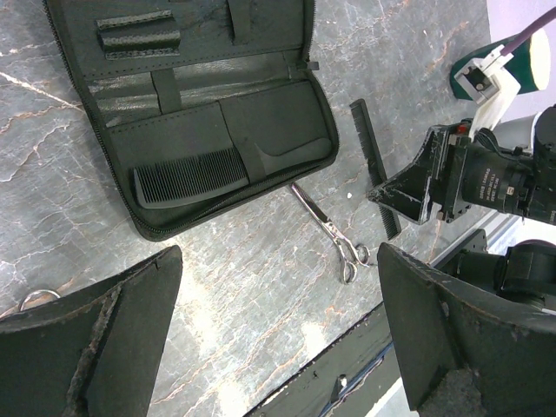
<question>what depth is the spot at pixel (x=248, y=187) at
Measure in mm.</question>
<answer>299</answer>
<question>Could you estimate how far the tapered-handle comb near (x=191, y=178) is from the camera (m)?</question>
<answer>0.271</answer>
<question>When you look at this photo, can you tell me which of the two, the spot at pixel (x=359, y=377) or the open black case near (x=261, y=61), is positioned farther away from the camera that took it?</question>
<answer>spot at pixel (x=359, y=377)</answer>
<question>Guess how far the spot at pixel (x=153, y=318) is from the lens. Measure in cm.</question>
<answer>11.6</answer>
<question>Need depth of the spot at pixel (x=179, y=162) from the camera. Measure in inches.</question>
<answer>10.5</answer>
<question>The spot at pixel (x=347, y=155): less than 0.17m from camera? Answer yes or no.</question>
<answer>No.</answer>
